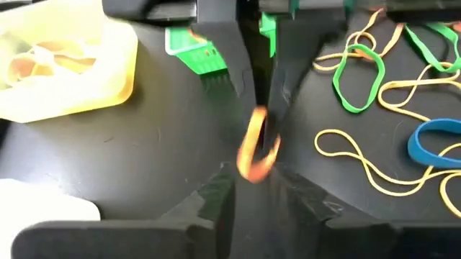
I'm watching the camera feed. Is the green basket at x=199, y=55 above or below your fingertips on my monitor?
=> above
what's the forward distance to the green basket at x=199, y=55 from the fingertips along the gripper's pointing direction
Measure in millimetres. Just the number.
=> 142
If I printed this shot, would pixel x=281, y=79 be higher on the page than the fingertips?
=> yes
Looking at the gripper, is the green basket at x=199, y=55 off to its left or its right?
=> left
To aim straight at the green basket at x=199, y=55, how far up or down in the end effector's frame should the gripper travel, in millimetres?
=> 48 up
